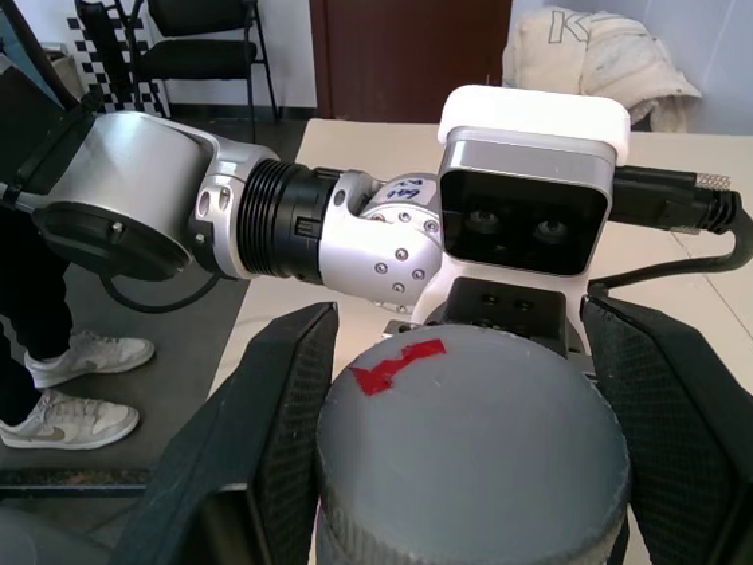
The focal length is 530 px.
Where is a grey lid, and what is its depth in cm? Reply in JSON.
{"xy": [478, 473], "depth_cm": 7.1}
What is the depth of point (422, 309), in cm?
18.2
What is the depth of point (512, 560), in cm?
6.2
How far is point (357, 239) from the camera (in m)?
0.221
